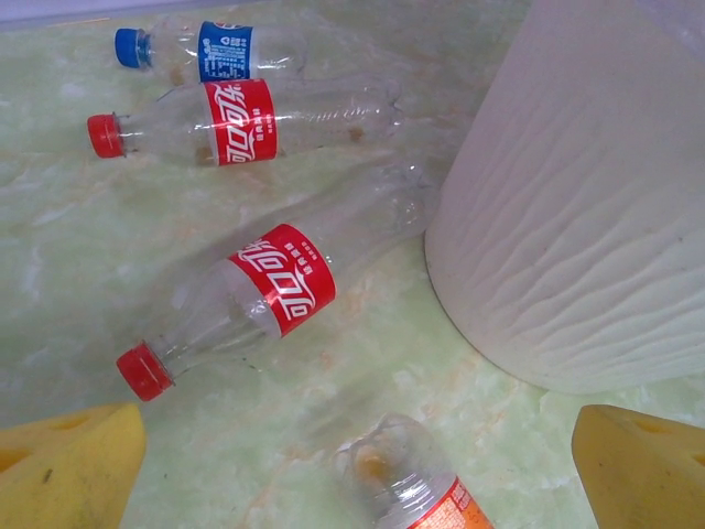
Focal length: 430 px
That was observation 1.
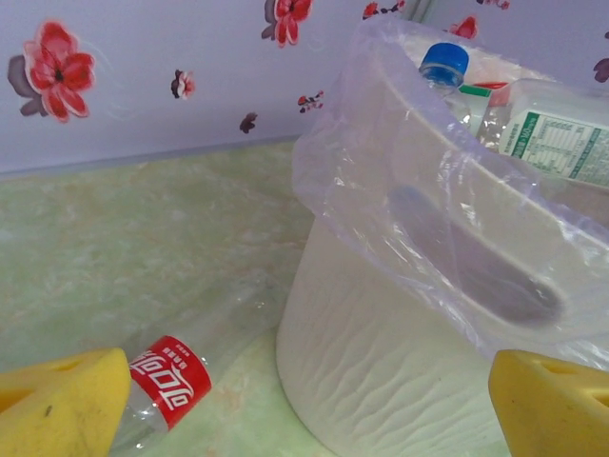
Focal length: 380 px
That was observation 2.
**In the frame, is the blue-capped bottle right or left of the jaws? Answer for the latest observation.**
right

